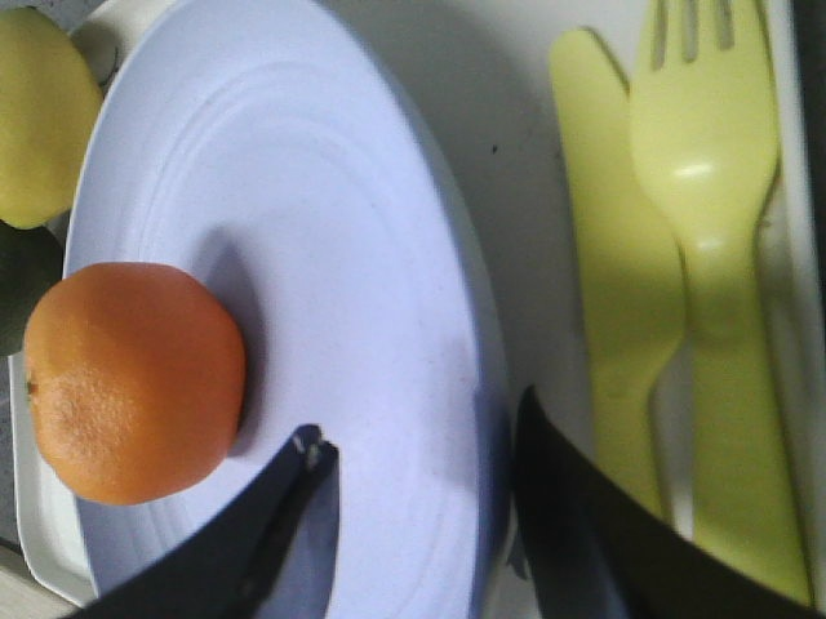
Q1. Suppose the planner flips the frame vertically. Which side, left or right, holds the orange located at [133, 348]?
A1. left

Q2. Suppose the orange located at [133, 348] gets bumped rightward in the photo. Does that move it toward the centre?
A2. yes

